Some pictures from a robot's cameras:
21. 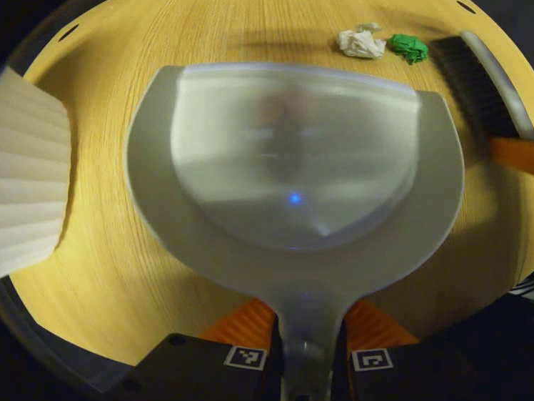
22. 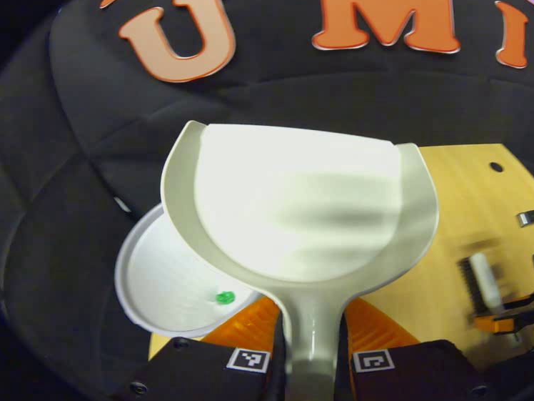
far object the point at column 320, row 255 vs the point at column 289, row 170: The point at column 289, row 170.
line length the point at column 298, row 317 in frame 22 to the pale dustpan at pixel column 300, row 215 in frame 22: 8.7 cm.
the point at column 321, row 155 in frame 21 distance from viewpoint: 15.4 cm.
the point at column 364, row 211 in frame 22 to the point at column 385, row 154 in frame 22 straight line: 6.4 cm.
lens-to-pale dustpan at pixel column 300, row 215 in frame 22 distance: 16.7 cm.
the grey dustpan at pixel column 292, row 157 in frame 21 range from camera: 15.5 cm.
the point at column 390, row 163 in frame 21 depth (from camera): 15.2 cm.
